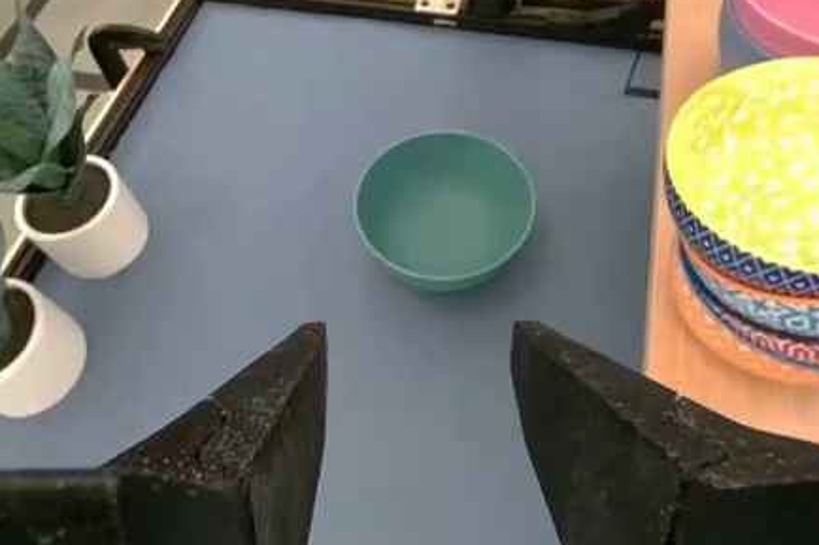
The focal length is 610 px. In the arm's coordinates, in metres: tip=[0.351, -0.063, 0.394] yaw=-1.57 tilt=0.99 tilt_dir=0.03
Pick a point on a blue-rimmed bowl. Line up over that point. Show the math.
Blue-rimmed bowl: at (776, 278)
Spot straight below the gripper: below the image
Gap right in the image: about 0.150 m
Gap up in the image: about 0.084 m
Image right, in the arm's axes = (cos(yaw), sin(yaw)) = (cos(-1.57), sin(-1.57)) = (0.001, -1.000)
Image up, in the arm's axes = (-sin(yaw), cos(yaw)) = (1.000, 0.001)
Move = gap right * image right + gap up * image up = 0.150 * (0.001, -1.000) + 0.084 * (1.000, 0.001) = (0.084, -0.150) m
Goal = tip + move = (0.351, -0.063) + (0.084, -0.150) = (0.435, -0.213) m
Length of the move = sqrt(0.084^2 + (-0.150)^2) = 0.172 m
Lined up already (within 0.02 m)? 0.172 >= 0.02, so no
